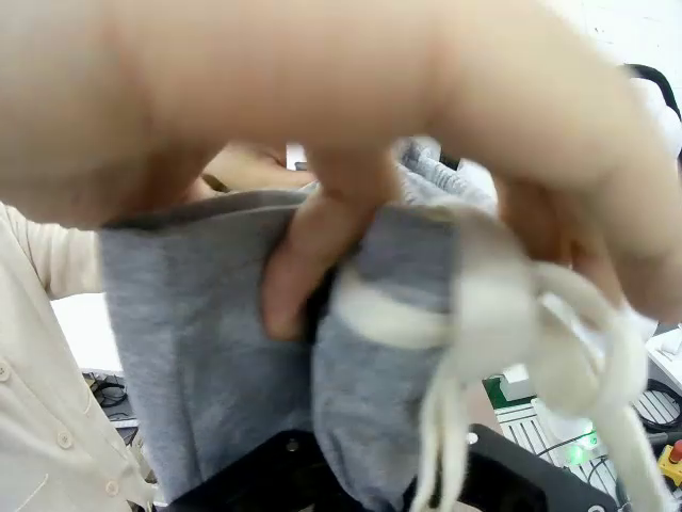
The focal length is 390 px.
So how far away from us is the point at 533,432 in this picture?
About 74.5 cm.
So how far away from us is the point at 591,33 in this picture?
About 132.3 cm.
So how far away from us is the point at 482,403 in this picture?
About 69.9 cm.
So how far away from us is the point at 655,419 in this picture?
About 65.8 cm.
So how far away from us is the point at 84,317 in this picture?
About 123.9 cm.
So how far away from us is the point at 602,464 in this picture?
About 61.0 cm.
